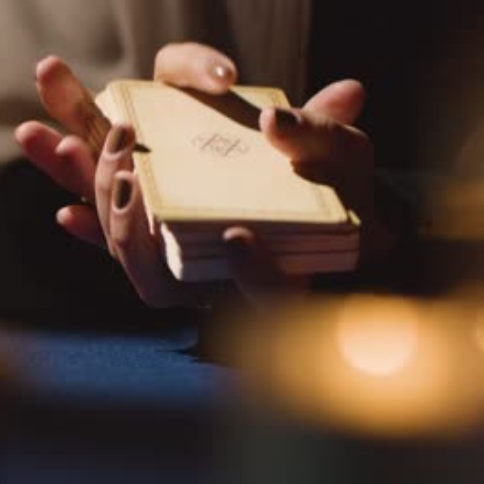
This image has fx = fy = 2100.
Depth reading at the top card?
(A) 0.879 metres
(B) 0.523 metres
A
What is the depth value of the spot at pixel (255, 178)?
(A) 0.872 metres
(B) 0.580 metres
A
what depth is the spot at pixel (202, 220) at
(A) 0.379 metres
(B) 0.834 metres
B
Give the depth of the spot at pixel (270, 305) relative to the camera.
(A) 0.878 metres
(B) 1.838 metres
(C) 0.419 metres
A
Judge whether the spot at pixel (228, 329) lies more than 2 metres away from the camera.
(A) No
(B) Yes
A
